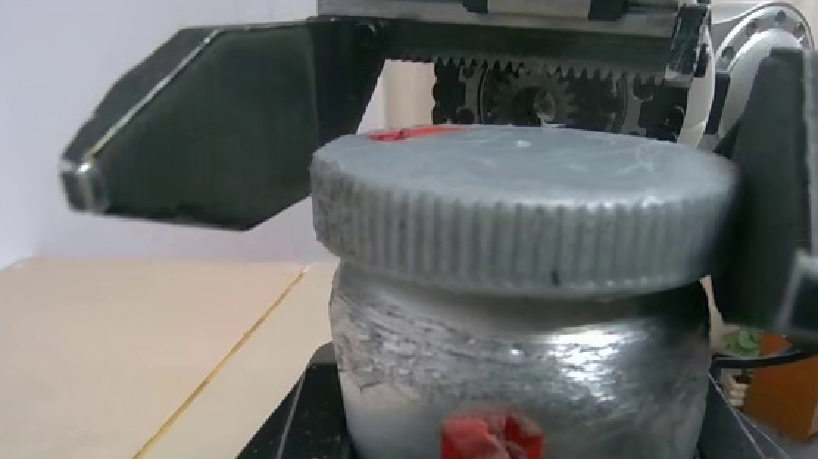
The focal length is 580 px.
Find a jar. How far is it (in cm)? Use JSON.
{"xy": [520, 318], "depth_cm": 5.4}
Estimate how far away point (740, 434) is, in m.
0.066
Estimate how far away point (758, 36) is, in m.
0.182
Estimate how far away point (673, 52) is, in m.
0.094
